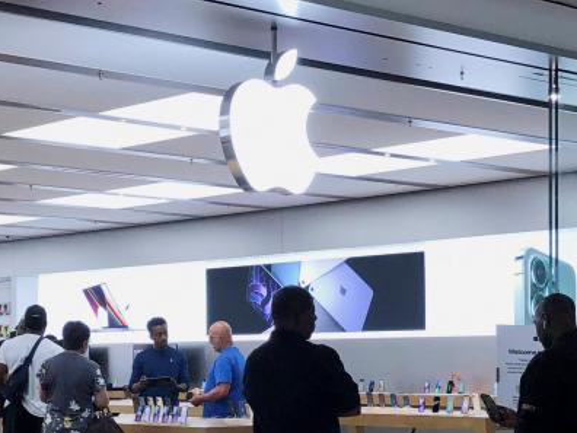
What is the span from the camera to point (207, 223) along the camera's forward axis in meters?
16.3

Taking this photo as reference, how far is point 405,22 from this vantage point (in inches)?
255

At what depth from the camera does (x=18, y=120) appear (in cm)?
966

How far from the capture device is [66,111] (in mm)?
9384

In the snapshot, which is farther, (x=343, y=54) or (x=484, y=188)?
(x=484, y=188)

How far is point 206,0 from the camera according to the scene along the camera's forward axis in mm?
6141

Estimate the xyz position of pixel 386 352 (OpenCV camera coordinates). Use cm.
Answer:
(105, 146, 1449)

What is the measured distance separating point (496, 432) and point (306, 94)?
5.26 meters

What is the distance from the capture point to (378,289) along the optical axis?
48.5 feet

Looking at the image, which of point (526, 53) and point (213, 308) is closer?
point (526, 53)

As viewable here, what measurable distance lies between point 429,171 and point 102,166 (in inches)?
122

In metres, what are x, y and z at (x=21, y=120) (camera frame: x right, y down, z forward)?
(-1.94, -0.70, 9.67)

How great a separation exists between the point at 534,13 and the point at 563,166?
4.02 ft

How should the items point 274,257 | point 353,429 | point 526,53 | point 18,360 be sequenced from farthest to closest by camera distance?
point 274,257 → point 353,429 → point 18,360 → point 526,53

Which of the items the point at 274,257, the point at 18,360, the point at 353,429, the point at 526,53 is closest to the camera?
the point at 526,53

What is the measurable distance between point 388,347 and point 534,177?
2525 millimetres

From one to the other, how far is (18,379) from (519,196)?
5943 millimetres

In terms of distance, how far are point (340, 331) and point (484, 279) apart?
6.45 ft

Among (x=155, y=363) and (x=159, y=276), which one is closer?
(x=155, y=363)

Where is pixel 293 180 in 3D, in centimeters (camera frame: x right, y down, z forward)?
(3, -19, 699)

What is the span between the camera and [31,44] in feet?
24.4

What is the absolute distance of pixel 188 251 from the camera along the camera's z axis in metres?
16.5

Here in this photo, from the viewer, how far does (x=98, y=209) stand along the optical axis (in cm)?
1527
